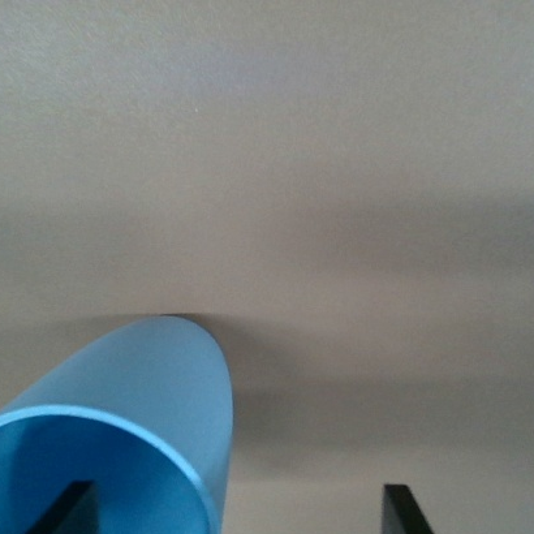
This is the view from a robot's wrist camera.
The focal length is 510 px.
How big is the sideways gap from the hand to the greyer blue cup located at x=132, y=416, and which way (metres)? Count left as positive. +0.028
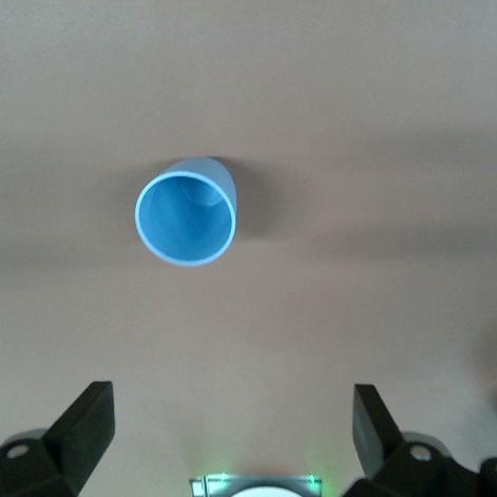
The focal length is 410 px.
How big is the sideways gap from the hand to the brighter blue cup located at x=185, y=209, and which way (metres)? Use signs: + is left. +0.066
